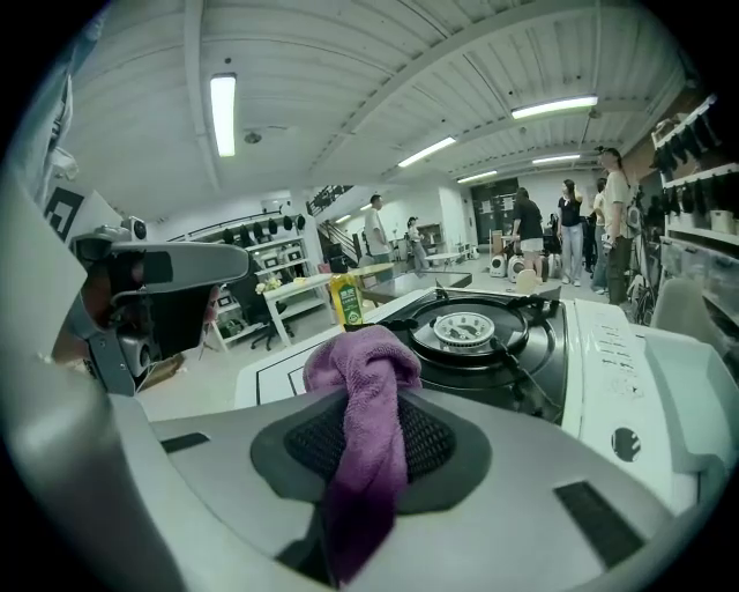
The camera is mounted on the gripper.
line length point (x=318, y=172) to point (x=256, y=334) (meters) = 3.47
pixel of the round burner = (x=464, y=328)
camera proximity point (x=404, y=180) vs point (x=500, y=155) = point (x=500, y=155)
